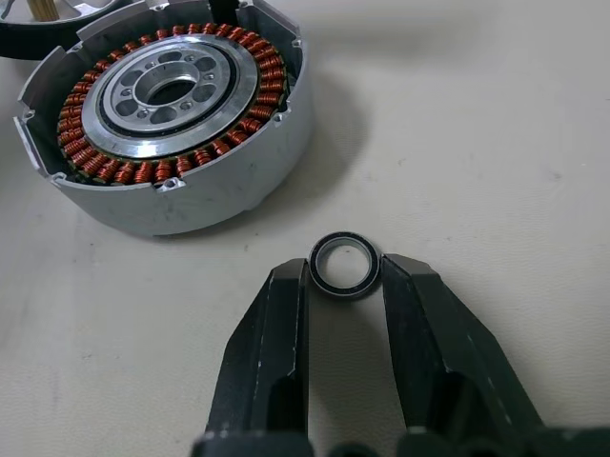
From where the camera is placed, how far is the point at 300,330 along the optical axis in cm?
6.6

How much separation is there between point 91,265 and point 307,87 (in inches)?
3.45

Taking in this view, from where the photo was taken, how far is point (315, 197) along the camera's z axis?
0.120 meters

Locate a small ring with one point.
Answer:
(343, 266)

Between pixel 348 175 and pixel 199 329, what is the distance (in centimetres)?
6.5

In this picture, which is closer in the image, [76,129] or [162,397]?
[162,397]

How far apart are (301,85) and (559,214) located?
83mm

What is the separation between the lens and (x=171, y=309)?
0.348 ft

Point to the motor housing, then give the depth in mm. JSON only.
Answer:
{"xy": [167, 115], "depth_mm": 118}

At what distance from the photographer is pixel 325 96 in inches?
5.56

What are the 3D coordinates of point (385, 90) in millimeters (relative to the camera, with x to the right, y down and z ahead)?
(31, -51, 138)

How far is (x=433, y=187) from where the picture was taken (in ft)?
0.380

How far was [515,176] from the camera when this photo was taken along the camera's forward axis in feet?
0.372

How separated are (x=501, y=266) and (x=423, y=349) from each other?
0.153ft

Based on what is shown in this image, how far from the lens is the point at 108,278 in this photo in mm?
114

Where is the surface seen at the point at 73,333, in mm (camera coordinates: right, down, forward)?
(-65, 30, 106)

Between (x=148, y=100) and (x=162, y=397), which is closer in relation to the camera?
(x=162, y=397)

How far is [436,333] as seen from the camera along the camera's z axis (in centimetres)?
6.7
